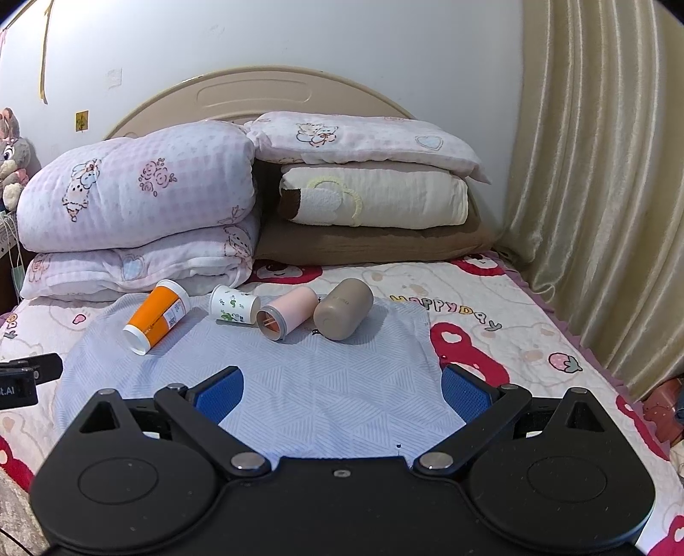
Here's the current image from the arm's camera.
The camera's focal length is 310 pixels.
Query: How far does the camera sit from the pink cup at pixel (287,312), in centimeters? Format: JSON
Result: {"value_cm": 52.2}
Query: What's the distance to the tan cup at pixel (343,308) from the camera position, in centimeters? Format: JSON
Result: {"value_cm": 51.3}
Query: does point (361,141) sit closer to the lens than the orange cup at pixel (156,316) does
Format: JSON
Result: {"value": false}
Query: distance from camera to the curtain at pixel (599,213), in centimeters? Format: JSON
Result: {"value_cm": 72.4}
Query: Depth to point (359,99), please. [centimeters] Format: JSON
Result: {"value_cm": 94.9}
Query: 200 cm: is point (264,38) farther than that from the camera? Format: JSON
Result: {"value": false}
